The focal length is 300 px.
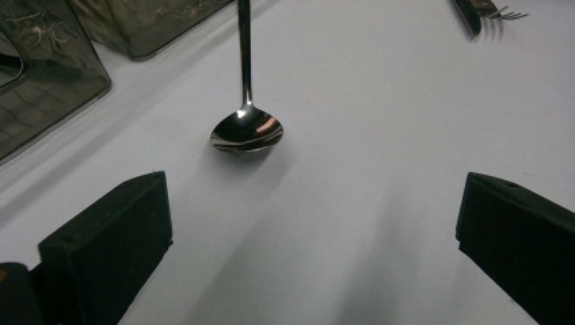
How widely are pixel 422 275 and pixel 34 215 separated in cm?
17.2

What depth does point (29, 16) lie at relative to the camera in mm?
131

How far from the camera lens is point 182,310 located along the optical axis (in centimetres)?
11.1

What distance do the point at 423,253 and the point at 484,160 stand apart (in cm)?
7.1

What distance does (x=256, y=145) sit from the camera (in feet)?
0.446

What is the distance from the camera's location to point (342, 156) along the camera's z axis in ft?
0.518

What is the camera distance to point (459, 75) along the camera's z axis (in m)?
0.203

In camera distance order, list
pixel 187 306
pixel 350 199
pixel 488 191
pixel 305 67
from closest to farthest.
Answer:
pixel 488 191
pixel 187 306
pixel 350 199
pixel 305 67

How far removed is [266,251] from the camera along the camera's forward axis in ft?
0.413

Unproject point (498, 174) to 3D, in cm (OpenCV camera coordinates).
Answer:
(11.1, 0.6, 15.4)

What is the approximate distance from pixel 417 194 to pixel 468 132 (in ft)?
0.196

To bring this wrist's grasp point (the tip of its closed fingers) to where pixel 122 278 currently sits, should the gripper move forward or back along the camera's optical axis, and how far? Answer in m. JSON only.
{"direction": "back", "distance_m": 0.047}

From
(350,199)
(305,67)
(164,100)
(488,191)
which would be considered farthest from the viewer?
(305,67)

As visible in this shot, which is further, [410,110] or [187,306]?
[410,110]

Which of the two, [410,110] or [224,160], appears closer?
[224,160]

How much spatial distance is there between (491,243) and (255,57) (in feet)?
0.588

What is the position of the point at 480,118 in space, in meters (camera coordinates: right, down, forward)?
(0.118, -0.027, 0.179)

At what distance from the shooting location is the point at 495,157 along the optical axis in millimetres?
161

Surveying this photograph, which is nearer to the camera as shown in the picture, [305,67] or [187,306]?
[187,306]

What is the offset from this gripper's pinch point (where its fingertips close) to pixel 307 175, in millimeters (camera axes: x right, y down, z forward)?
(0, -1, 36)

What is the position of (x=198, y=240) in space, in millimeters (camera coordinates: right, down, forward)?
(-39, 34, 128)

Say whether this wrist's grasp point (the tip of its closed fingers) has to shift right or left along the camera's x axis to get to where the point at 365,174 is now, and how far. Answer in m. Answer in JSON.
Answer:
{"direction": "right", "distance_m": 0.030}

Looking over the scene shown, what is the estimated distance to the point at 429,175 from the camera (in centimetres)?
15.2

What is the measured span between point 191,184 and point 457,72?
7.57 inches

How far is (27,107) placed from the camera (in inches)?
5.71

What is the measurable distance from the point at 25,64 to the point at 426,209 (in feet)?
0.659

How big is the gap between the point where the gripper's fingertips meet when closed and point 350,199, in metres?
0.037
